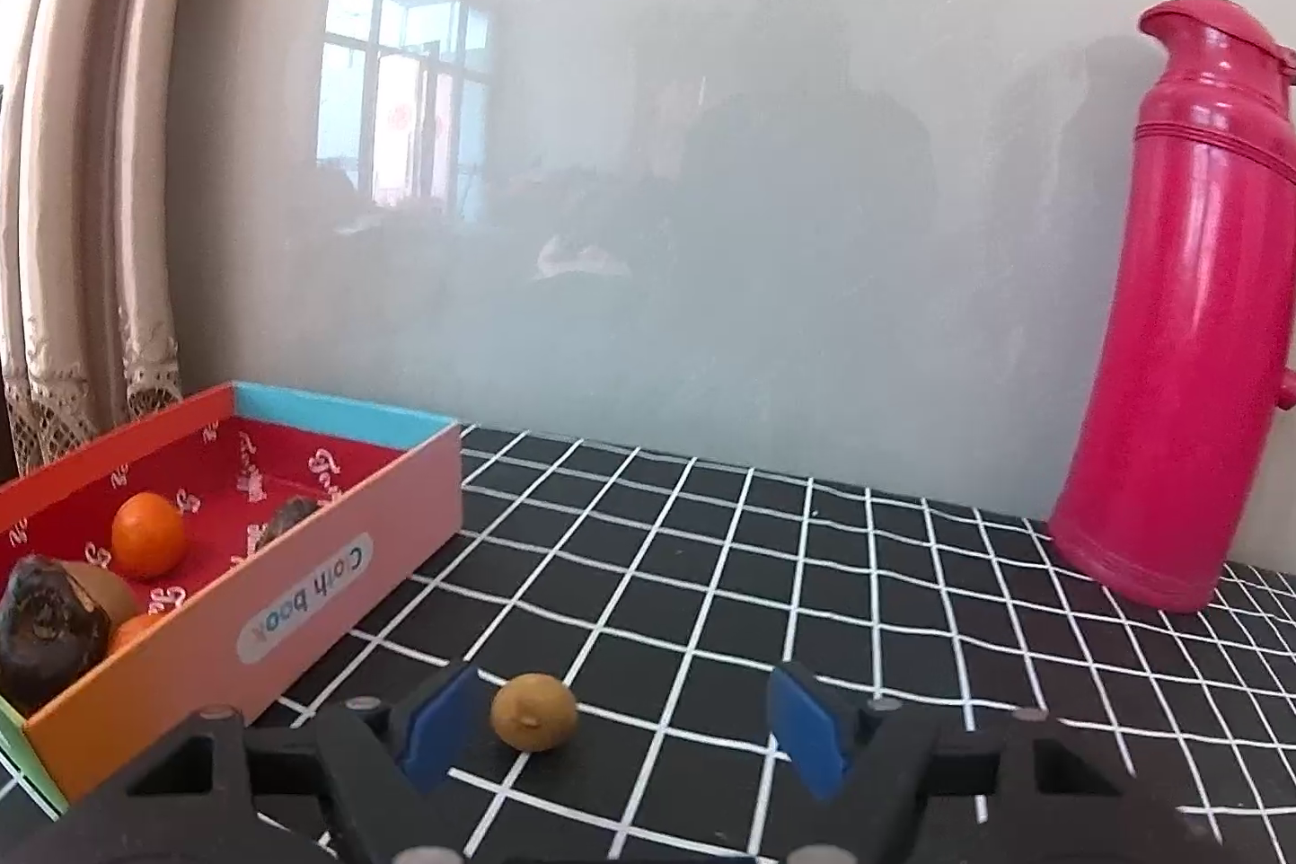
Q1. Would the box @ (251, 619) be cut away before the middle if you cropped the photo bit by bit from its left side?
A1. yes

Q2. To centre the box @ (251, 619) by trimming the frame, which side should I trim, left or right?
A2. right

